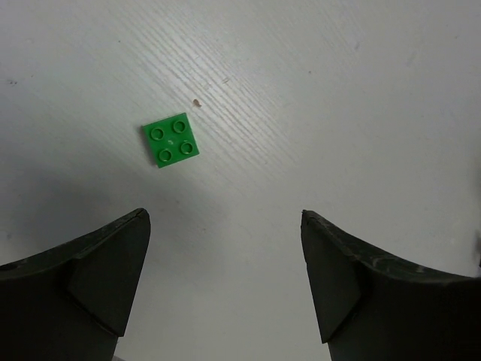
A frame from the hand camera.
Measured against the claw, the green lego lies left.
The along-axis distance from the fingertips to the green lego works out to 7.4 cm.
